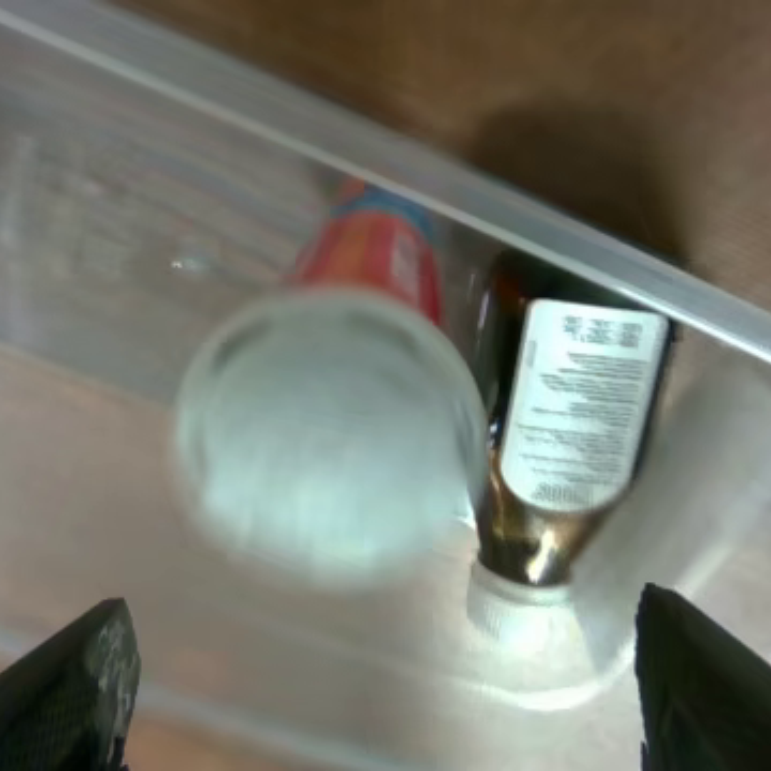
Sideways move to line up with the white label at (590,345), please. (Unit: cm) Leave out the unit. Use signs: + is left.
-5.7

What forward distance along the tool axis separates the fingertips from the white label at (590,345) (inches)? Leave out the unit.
3.6

